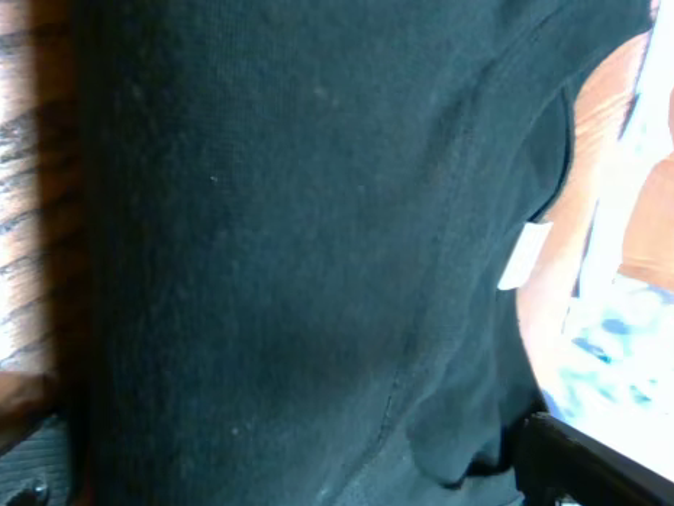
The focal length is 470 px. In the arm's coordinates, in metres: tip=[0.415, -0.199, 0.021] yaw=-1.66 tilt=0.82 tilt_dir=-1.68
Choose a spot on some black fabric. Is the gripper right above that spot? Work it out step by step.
Black fabric: pixel (329, 137)
Spot straight below the gripper: (281, 418)
Offset right in the picture ≈ 0.025 m
Offset up in the picture ≈ 0.052 m
Picture right, in the arm's axes = (cos(yaw), sin(yaw)) = (cos(-1.66), sin(-1.66)) = (-0.089, -0.996)
Picture up, in the arm's axes = (-sin(yaw), cos(yaw)) = (0.996, -0.089)
Move = offset right · picture right + offset up · picture up = 0.025 · (-0.089, -0.996) + 0.052 · (0.996, -0.089) = (0.050, -0.030) m
Goal = tip + move = (0.415, -0.199) + (0.050, -0.030) = (0.465, -0.229) m
Distance to move = √(0.050² + (-0.030)²) = 0.058 m
Lined up (within 0.02 m)? 0.058 ≥ 0.02, so no
